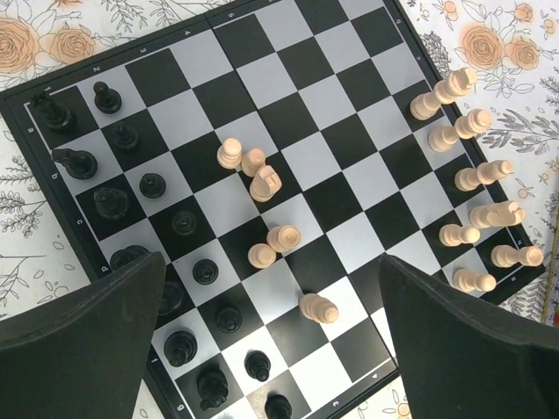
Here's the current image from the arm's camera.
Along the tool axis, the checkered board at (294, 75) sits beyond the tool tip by 0.161 m.
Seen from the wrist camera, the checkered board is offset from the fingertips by 0.013 m to the right.
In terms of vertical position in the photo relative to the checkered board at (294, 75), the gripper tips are further down.
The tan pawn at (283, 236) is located 0.068 m from the end effector's fingertips.
